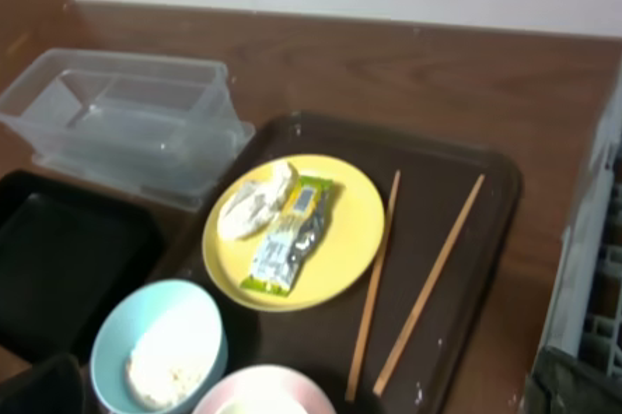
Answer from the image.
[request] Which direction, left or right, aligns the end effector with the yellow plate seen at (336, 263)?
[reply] Right
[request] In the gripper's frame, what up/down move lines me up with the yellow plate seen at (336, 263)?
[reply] 6 in down
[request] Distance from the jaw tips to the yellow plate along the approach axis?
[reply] ~12 in
